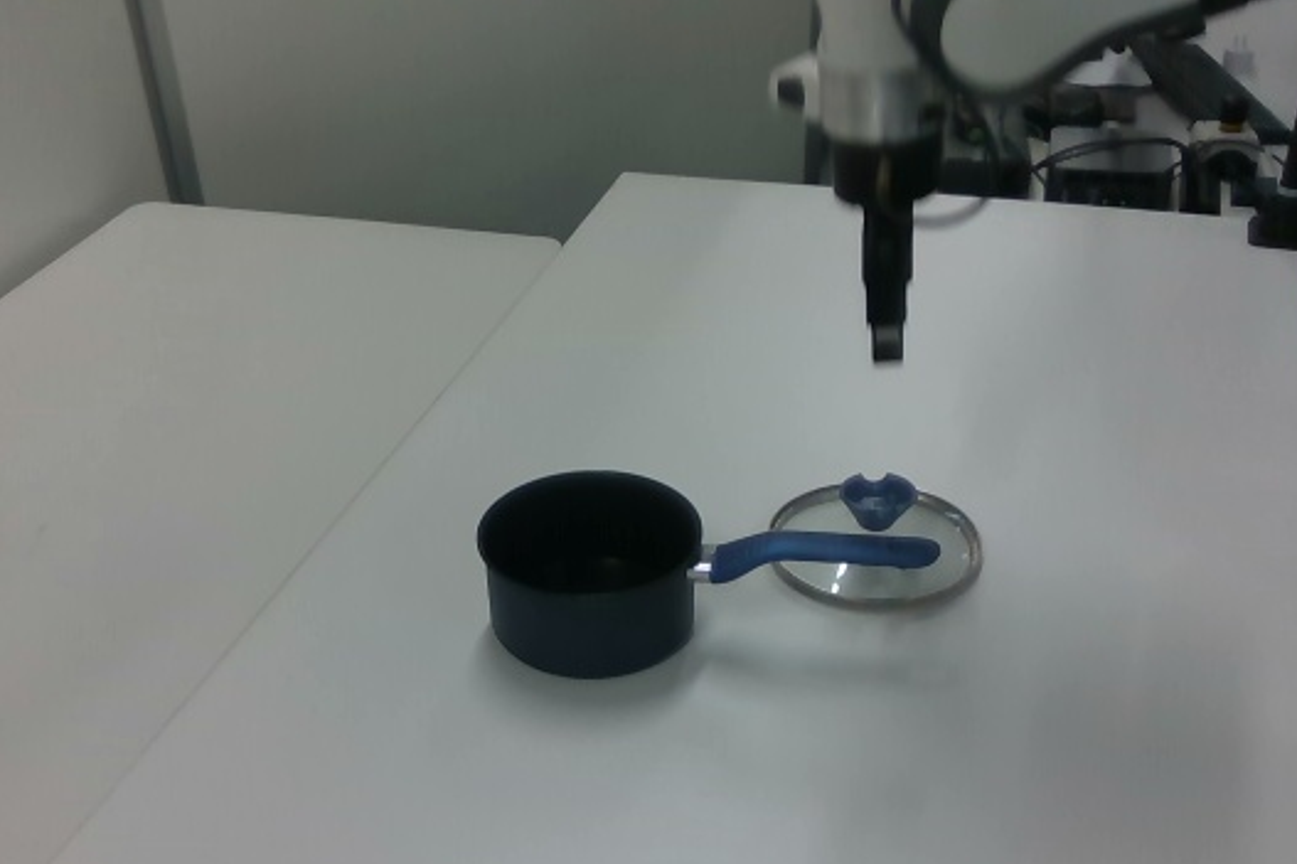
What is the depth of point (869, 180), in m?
1.02
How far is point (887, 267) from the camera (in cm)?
102.2
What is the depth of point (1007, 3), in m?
0.83
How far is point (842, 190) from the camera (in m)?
1.04
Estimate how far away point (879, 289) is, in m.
1.03
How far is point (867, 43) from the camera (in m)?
0.95
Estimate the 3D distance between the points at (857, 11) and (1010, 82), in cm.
13.3
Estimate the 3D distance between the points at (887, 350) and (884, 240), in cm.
8.3
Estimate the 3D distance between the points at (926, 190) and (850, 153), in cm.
6.0
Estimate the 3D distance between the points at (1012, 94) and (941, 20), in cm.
6.1
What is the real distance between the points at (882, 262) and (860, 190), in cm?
5.3
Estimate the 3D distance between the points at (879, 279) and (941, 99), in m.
0.12
